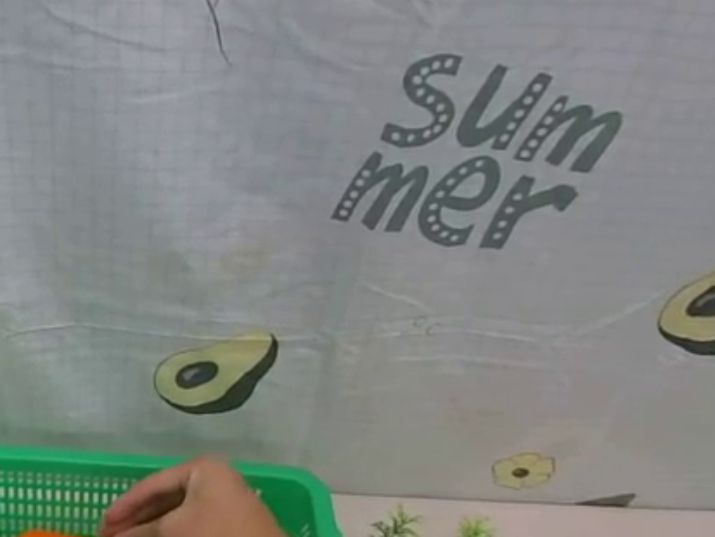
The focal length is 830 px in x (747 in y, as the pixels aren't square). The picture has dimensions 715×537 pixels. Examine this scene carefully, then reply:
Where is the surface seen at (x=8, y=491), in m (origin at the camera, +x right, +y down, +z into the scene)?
(-0.262, 0.188, 0.580)

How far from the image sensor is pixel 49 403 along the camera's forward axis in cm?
60.5

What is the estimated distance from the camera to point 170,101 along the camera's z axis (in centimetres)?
50.0

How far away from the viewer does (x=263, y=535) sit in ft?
1.553

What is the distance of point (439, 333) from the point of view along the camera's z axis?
64.9 cm

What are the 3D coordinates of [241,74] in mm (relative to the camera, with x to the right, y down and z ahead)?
(-69, -126, 507)

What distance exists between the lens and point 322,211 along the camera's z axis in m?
0.567

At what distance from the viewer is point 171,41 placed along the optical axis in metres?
0.481

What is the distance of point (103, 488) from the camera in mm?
602

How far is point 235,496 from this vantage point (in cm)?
49.4

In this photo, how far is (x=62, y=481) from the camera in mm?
591
